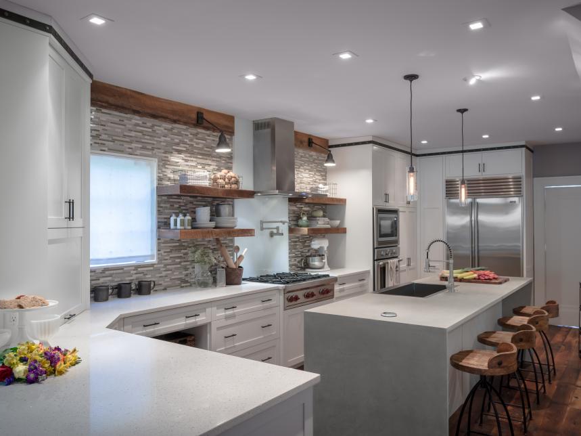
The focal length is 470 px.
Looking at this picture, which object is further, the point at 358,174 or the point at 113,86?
the point at 358,174

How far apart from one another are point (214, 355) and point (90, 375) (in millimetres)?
520

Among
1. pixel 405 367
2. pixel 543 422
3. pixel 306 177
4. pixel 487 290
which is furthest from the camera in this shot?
pixel 306 177

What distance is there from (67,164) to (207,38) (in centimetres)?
115

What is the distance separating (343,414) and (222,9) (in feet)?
8.25

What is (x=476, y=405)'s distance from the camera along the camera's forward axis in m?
3.78

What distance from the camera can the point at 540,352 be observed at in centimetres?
528

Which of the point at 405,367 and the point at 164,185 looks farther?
the point at 164,185

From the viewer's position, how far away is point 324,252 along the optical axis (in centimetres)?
603

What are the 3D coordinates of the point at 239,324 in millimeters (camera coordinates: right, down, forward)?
(-447, 941, 4146)

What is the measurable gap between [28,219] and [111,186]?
156 cm

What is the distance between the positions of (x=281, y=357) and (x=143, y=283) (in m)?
1.56

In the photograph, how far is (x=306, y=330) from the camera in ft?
10.5

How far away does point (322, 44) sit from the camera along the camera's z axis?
9.70 ft

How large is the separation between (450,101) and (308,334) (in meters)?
2.61

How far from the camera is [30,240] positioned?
2405 mm

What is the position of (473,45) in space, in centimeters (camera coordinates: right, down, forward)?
(117, -110, 297)

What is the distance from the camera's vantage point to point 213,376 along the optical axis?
184 centimetres

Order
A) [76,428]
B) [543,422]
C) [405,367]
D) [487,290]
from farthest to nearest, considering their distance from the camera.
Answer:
[487,290] > [543,422] > [405,367] > [76,428]

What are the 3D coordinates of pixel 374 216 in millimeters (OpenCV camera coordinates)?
(1089, -22, 6054)

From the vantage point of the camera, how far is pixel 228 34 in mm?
2816

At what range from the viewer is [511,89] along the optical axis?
3.96 meters

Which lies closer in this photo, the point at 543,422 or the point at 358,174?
the point at 543,422
